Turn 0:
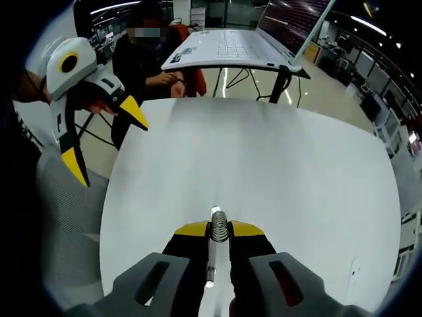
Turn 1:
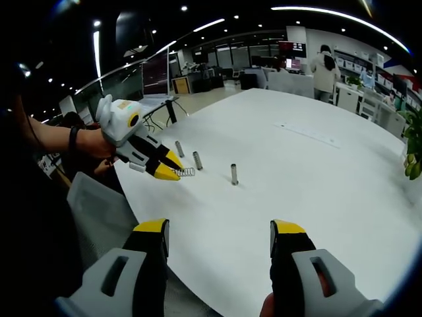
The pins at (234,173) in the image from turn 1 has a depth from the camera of 31.0cm.
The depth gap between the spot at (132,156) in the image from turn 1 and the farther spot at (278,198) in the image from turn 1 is 6.5cm.
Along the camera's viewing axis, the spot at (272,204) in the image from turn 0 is 22.4cm out.
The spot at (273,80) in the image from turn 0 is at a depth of 183.7cm.
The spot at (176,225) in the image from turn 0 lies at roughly 20.4cm from the camera.
